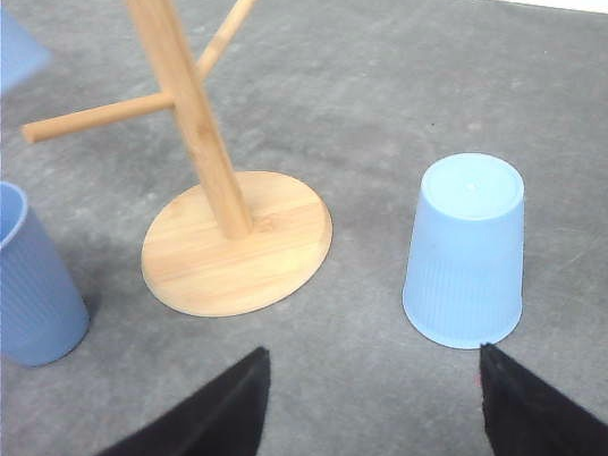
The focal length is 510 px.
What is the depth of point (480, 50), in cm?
59.8
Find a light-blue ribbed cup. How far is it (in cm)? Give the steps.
Pixel: (462, 289)
Edges: (460, 347), (467, 153)
Apparent size = √((467 - 460)² + (347 - 153)²) = 194 px
Actual size ≈ 12.4 cm
Distance from the camera = focal length · actual size / apparent size = 510 · 12.4 / 194 = 32.6 cm
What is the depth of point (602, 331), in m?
0.341
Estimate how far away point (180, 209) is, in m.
0.426
